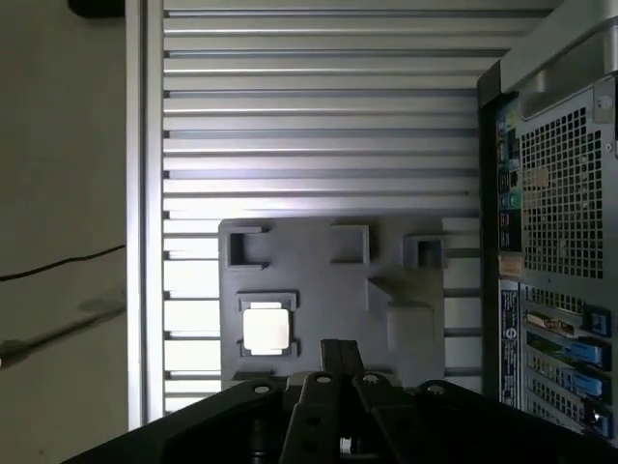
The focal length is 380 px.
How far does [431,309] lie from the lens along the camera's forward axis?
232 millimetres

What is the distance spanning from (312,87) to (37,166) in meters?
1.191

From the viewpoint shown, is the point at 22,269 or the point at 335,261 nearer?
the point at 335,261

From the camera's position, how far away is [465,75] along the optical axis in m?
0.377

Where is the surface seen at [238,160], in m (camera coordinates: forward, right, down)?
(0.377, -0.071, -0.075)

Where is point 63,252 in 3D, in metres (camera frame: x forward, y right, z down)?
(1.195, -0.780, 0.051)

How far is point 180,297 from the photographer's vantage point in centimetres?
37.8

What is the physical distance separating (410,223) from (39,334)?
1308mm

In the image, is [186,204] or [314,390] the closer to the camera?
[314,390]

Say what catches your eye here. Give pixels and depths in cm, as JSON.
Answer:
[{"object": "cpu", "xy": [266, 330], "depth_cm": 35.6}, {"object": "grey fixture", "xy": [319, 291], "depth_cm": 37.1}]

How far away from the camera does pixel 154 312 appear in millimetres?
378

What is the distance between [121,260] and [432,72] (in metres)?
1.115

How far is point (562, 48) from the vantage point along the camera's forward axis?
24.5 centimetres

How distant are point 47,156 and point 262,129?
1140 millimetres

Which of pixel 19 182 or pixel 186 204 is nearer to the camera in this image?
pixel 186 204

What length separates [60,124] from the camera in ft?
3.917

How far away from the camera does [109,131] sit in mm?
1194

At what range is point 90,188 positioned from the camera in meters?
1.194
